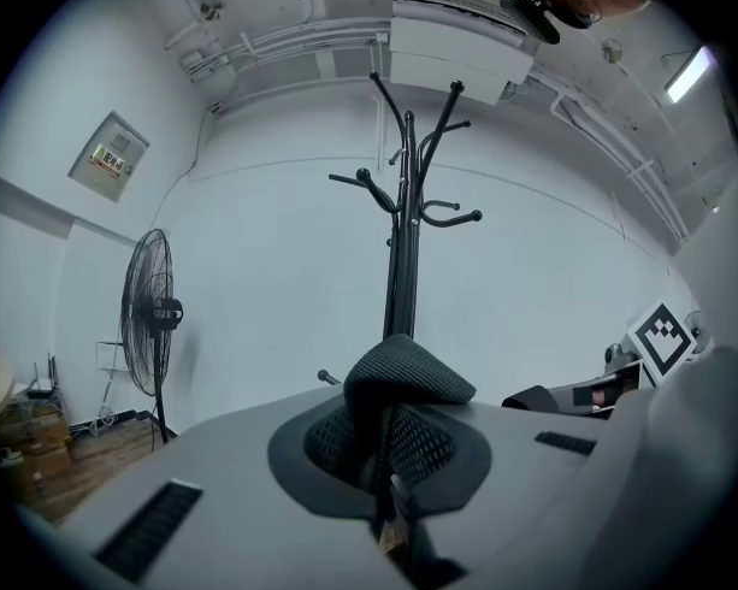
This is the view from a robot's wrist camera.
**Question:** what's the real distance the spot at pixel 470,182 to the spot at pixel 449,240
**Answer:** Just about 49.5cm.

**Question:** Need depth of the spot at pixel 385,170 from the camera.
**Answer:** About 102.0cm from the camera.

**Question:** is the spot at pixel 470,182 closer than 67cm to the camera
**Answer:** no

